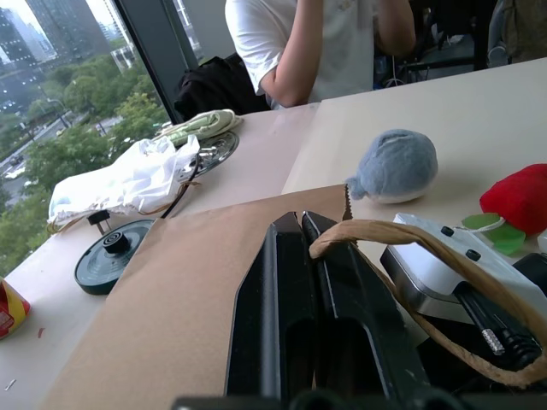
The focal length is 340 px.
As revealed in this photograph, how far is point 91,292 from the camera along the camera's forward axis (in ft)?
1.28

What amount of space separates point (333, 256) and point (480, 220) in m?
0.26

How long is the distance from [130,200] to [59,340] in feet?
0.68

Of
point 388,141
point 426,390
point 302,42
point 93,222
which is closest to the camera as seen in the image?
point 426,390

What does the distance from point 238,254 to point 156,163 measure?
1.378 ft

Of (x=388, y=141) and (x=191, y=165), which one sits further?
(x=191, y=165)

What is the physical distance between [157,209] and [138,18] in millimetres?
659

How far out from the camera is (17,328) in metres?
0.39

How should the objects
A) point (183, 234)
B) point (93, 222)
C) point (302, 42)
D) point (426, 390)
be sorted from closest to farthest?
1. point (426, 390)
2. point (183, 234)
3. point (93, 222)
4. point (302, 42)

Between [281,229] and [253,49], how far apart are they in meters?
0.80

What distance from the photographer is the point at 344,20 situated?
769 mm

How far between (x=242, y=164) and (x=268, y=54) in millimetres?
373

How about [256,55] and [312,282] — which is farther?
[256,55]

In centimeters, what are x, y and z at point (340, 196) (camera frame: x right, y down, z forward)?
(3.0, -0.6, 14.8)

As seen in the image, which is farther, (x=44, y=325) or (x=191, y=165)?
(x=191, y=165)

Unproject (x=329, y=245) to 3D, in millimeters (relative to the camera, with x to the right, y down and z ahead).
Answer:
(12, 7, 70)

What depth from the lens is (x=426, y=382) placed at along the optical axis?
2.32 inches

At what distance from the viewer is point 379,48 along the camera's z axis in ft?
2.84

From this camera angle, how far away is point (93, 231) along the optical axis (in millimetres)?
525

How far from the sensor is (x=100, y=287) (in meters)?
0.38

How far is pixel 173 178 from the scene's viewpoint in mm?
504

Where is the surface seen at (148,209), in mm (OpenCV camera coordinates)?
(-177, -1, 488)

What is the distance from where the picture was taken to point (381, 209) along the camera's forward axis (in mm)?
329
